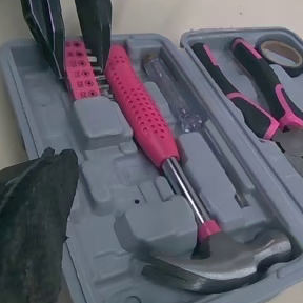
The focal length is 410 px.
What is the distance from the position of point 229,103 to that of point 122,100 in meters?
0.073

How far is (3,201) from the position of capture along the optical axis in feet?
0.229

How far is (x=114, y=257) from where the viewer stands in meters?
0.207

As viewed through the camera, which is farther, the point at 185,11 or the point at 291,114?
the point at 185,11

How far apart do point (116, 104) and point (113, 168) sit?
43 mm

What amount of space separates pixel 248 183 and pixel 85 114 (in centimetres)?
10.2

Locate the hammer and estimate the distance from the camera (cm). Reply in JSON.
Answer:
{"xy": [152, 123], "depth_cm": 25.1}

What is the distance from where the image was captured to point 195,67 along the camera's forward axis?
29.8cm

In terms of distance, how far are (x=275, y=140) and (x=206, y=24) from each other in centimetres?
16.6

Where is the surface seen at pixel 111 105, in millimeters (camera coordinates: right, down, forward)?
(-24, -28, 251)

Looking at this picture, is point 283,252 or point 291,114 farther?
point 291,114

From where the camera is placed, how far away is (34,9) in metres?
0.255

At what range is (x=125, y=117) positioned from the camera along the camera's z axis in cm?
26.0

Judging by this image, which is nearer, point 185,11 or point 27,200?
point 27,200

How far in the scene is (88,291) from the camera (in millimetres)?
186

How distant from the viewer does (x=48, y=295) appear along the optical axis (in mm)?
83

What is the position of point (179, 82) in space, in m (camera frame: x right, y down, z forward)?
(0.020, -0.049, 0.289)

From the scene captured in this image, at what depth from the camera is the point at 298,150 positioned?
26.8 cm
